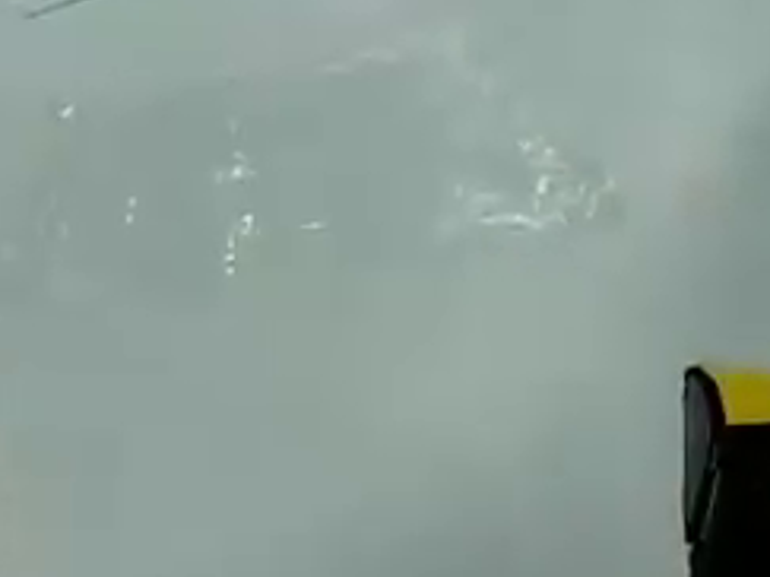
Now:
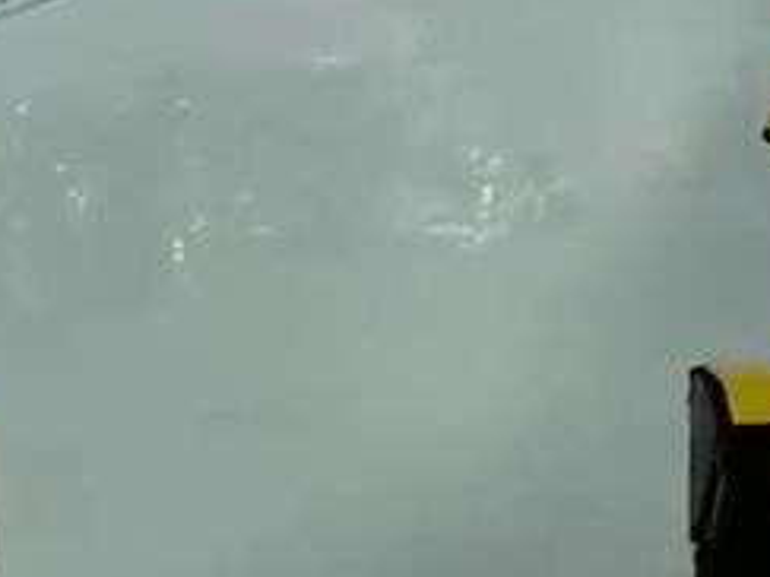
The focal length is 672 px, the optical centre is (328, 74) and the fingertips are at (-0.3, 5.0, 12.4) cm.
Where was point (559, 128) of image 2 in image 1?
[605, 128]
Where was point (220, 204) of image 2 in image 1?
[258, 204]
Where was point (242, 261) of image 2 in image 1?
[278, 260]
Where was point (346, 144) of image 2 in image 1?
[396, 138]
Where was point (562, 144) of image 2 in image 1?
[608, 144]
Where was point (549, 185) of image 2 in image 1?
[601, 183]
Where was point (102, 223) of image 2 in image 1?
[138, 221]
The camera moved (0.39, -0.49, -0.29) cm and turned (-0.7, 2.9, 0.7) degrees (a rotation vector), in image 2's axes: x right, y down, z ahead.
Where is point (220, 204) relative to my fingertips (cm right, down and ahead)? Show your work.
In image 1: (258, 204)
Lens distortion: too large to triangulate
Depth by eye ~ 27.2 cm
Right of the camera ~ -4.5 cm
Down from the camera ~ 5.4 cm
From the fingertips = (right, down, depth) - fingertips = (-4.5, 5.4, 27.2) - (-0.3, 5.0, 12.4) = (-4.2, 0.4, 14.8) cm
Would closing now pinch that exact spot? no
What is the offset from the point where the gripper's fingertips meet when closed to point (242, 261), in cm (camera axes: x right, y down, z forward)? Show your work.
In image 1: (278, 260)
Lens distortion: too large to triangulate
Depth by eye ~ 24.1 cm
Right of the camera ~ -3.2 cm
Down from the camera ~ 6.9 cm
From the fingertips = (right, down, depth) - fingertips = (-3.2, 6.9, 24.1) - (-0.3, 5.0, 12.4) = (-2.9, 1.9, 11.7) cm
Would closing now pinch that exact spot? no
